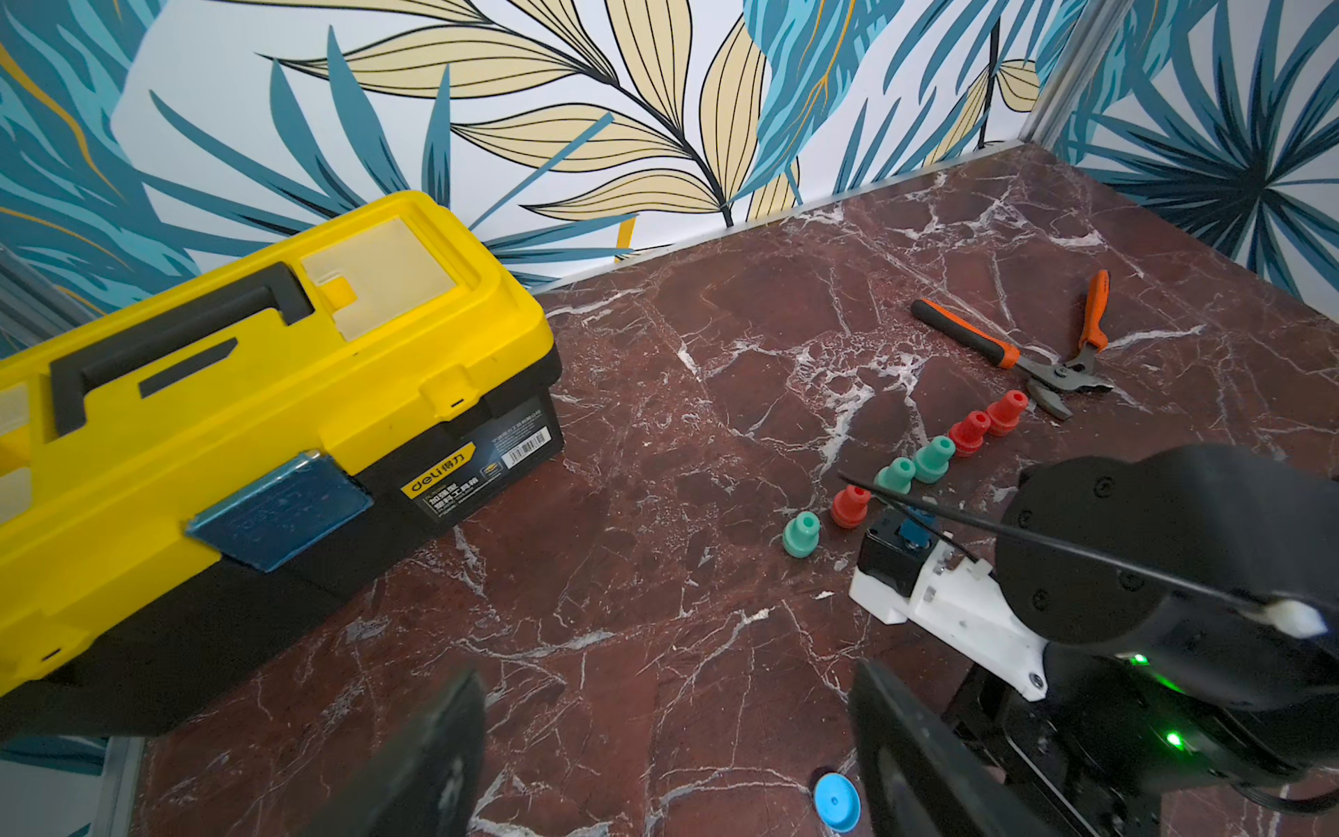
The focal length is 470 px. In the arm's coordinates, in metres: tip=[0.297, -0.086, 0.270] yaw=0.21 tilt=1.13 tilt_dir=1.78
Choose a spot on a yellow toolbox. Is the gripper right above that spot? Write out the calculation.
Yellow toolbox: pixel (254, 377)
Spot straight below the gripper: (670, 764)
Gap right in the image ≈ -0.223 m
Gap up in the image ≈ 0.154 m
Image right, in the arm's axes = (cos(yaw), sin(yaw)) = (cos(0.21), sin(0.21)) = (0.978, 0.208)
Image up, in the arm's axes = (-sin(yaw), cos(yaw)) = (-0.208, 0.978)
Move = gap right × image right + gap up × image up = -0.223 × (0.978, 0.208) + 0.154 × (-0.208, 0.978) = (-0.250, 0.104) m
Goal = tip + move = (0.297, -0.086) + (-0.250, 0.104) = (0.047, 0.018) m
Distance to move = √((-0.250)² + 0.104²) = 0.271 m
Lined up (within 0.02 m)? 0.271 ≥ 0.02, so no
